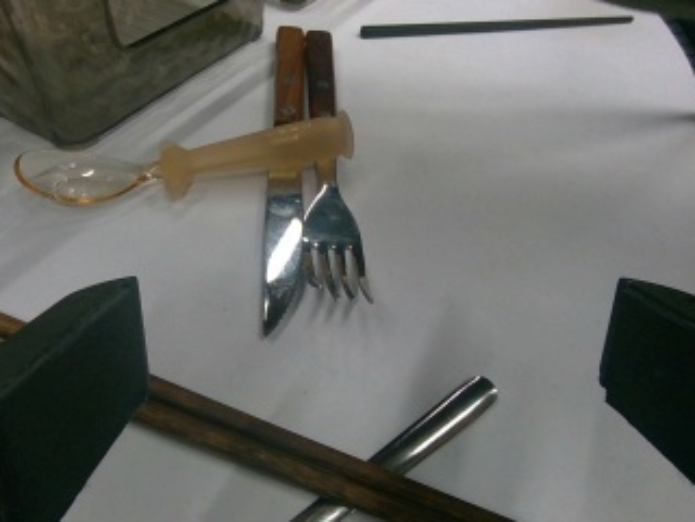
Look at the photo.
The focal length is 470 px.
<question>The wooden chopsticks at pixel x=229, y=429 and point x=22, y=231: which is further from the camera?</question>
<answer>Point x=22, y=231, by depth.</answer>
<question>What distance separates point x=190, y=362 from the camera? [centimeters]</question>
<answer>That's 14 centimeters.</answer>
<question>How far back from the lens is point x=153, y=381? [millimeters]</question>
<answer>I'd estimate 133 millimeters.</answer>
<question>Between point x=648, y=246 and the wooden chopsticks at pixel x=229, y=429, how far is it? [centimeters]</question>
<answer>Close to 19 centimeters.</answer>
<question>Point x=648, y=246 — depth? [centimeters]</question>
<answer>Looks like 21 centimeters.</answer>
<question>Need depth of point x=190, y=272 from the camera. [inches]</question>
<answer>About 7 inches from the camera.</answer>
